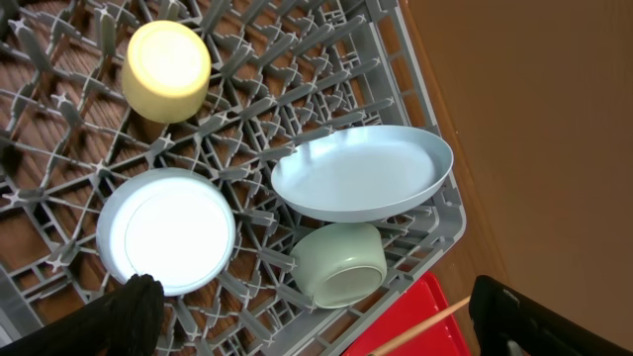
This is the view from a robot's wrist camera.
Query: From the camera, how far is the spot at pixel (387, 153)? Tell me briefly.
Result: About 14.2 inches from the camera.
Query: Would the spot at pixel (579, 32) be more than 34 inches from the camera in this shot? Return a boolean.
Result: false
Query: How far is the spot at pixel (335, 248) from where the picture was taken? Answer in a sentence.
Result: The depth is 13.1 inches.
Query: Which one's nearer, the spot at pixel (166, 338) or the spot at pixel (406, 105)? Tell me briefly.
Result: the spot at pixel (166, 338)
Query: Estimate the camera's range to the spot at pixel (106, 88). Answer in a sentence.
Result: I'd say 12.2 inches.
Query: If you stretched a string from the spot at pixel (579, 32) straight to the spot at pixel (387, 153), how long would it be? Tell me briefly.
Result: Somewhere around 12.4 inches.
Query: What's the depth of the spot at pixel (2, 147) in this frame? Tell me briefly.
Result: Depth: 10.8 inches.
